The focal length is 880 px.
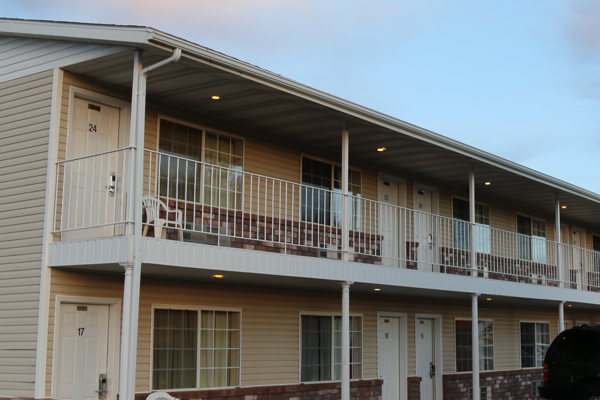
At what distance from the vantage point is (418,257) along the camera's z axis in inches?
747

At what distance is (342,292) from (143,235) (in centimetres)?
446

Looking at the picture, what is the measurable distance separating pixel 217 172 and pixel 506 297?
24.8 ft

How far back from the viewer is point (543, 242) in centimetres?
2401

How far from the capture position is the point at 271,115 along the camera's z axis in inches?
589

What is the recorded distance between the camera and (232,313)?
594 inches

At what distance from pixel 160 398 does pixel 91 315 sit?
1.55 meters

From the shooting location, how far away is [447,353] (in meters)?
20.4

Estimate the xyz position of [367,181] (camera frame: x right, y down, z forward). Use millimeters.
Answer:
(1440, -381, 18592)

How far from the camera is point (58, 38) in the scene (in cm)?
1296

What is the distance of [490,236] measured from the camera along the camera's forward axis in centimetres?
2171

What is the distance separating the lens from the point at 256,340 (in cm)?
1539

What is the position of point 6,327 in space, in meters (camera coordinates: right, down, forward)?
(-3.95, 1.73, 12.89)

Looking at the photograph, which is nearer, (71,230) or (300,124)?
(71,230)

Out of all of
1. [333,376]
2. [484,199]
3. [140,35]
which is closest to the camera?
[140,35]

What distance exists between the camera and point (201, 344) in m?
14.5

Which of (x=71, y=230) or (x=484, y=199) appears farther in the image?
(x=484, y=199)

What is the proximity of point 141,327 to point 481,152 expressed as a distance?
766 cm

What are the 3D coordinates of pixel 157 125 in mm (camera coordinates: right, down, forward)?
(-2172, -1172, 14277)

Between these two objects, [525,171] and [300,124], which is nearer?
[300,124]

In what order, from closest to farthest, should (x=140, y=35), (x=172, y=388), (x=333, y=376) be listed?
(x=140, y=35)
(x=172, y=388)
(x=333, y=376)

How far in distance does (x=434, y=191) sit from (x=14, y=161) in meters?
10.3

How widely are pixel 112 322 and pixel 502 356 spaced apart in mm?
11786
